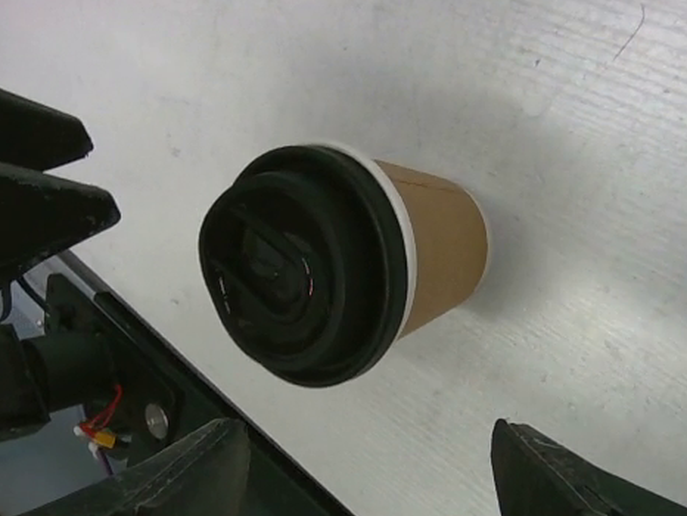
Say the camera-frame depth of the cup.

18 cm.

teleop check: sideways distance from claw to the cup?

1 cm left.

